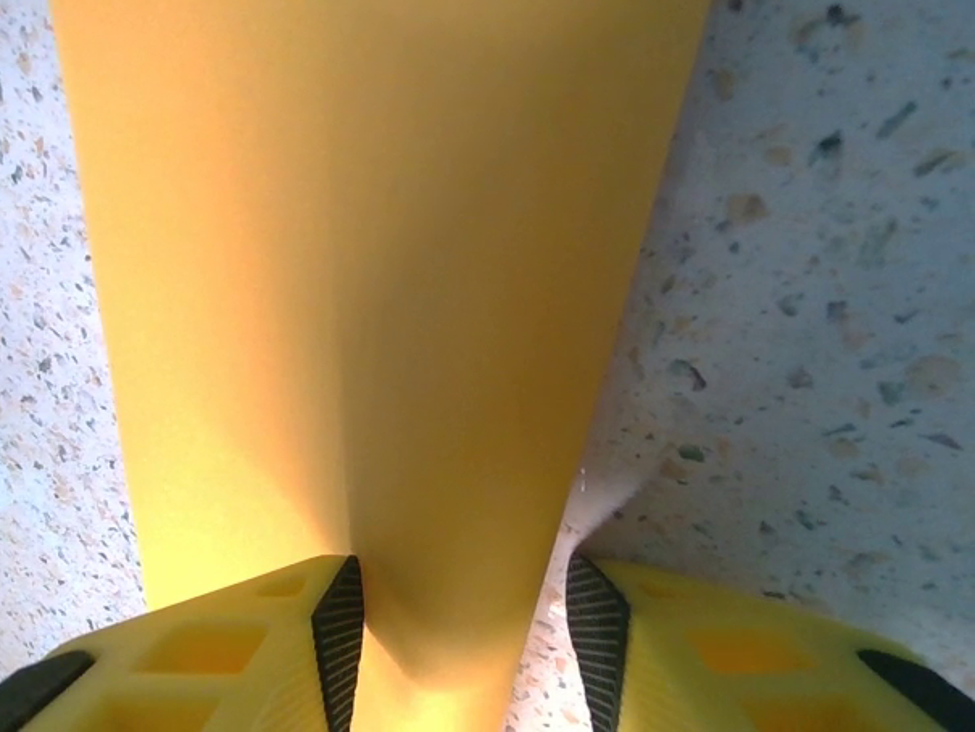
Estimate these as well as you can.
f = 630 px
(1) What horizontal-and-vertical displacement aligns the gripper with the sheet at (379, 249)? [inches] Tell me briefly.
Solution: Translate 0.5 inches to the left and 1.9 inches up.
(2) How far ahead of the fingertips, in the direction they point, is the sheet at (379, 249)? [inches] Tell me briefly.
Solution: About 0.4 inches, forward only.
